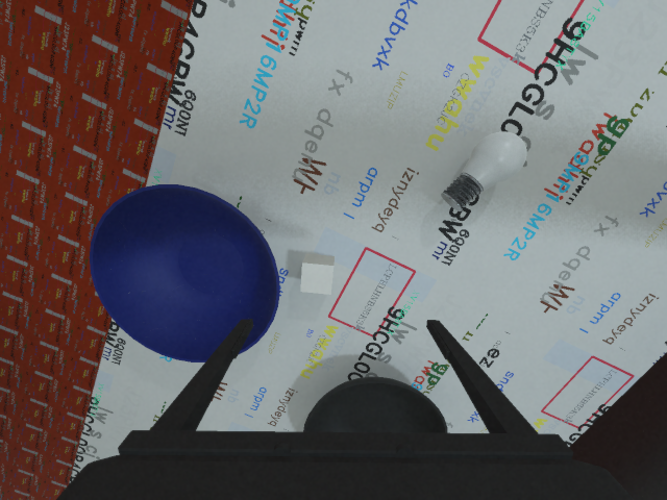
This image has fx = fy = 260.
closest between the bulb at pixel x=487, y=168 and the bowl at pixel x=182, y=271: bulb
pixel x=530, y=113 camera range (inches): 9.4
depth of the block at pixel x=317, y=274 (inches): 10.1
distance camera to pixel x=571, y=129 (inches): 9.5
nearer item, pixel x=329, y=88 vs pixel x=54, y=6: pixel x=329, y=88
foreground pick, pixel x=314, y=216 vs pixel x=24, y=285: pixel x=314, y=216
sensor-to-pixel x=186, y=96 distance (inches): 9.7
